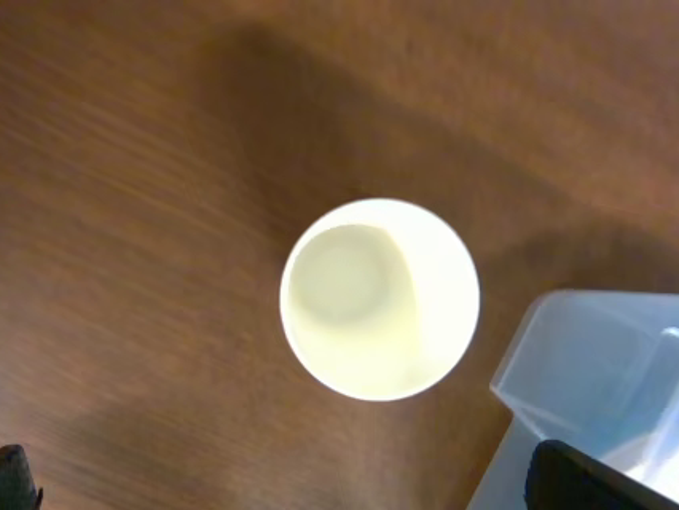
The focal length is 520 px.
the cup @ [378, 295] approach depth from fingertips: 179 millimetres
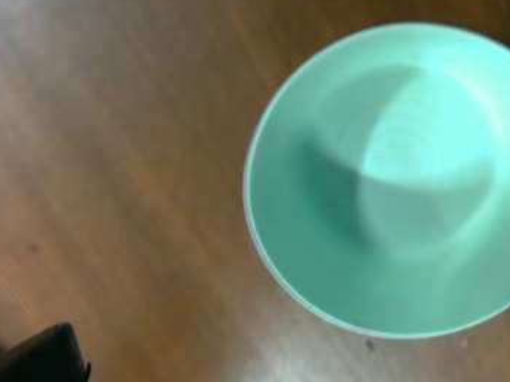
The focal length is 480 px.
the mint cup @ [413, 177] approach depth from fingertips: 125 millimetres
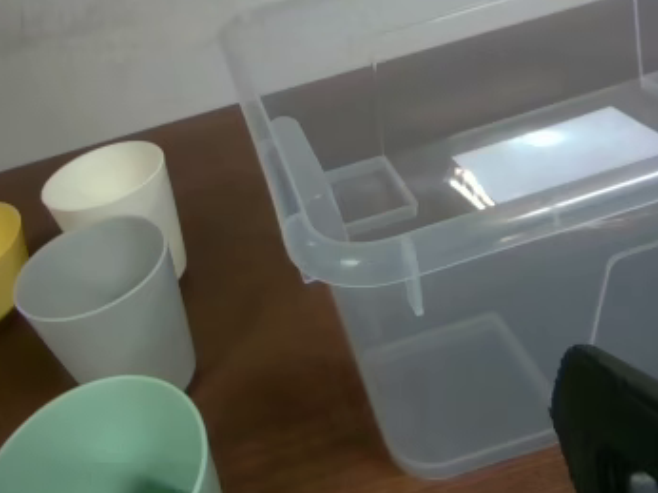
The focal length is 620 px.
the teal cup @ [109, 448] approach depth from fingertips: 91 millimetres
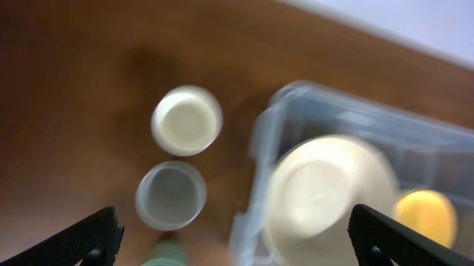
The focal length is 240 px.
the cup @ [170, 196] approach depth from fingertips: 214 millimetres
